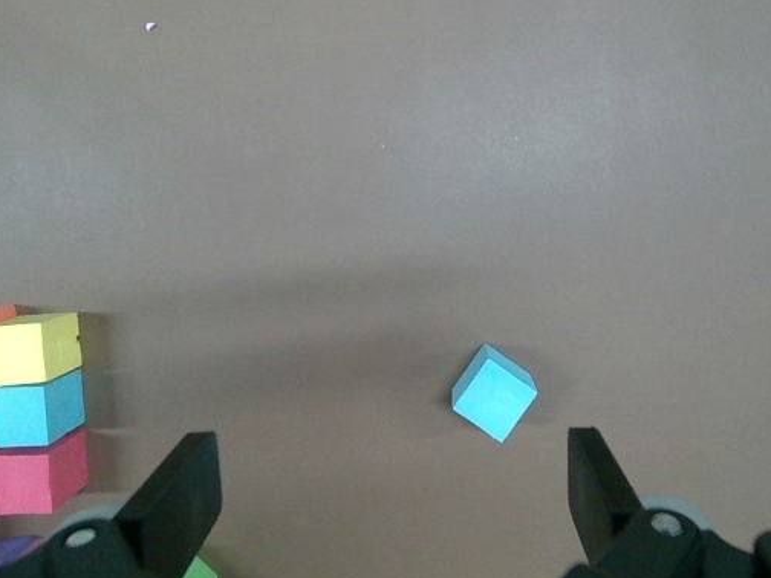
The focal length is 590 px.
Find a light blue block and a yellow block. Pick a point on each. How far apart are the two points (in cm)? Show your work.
Light blue block: at (28, 416), depth ≈ 56.7 cm
Yellow block: at (25, 349), depth ≈ 56.5 cm
Gap across the image ≈ 6.6 cm
Depth gap = 56.7 - 56.5 = 0.2 cm
Total distance = √(gap across the image² + depth gap²) = √(6.6² + 0.2²) = 6.6 cm
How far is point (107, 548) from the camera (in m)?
0.099
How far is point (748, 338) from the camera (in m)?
0.612
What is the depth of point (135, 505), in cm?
11.5
